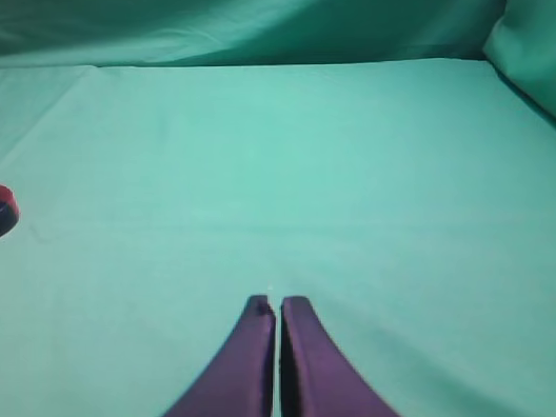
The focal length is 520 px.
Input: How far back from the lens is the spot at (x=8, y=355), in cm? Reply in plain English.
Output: In camera coordinates, the spot at (x=8, y=355) has a depth of 29.9 centimetres.
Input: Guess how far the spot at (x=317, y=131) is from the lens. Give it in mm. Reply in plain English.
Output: The depth of the spot at (x=317, y=131) is 507 millimetres.
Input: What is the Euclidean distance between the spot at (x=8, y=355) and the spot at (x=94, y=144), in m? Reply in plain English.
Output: The spot at (x=94, y=144) lies at a distance from the spot at (x=8, y=355) of about 0.242 metres.
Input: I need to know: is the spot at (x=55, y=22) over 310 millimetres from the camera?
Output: yes
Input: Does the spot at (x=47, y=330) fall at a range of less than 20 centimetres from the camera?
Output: no
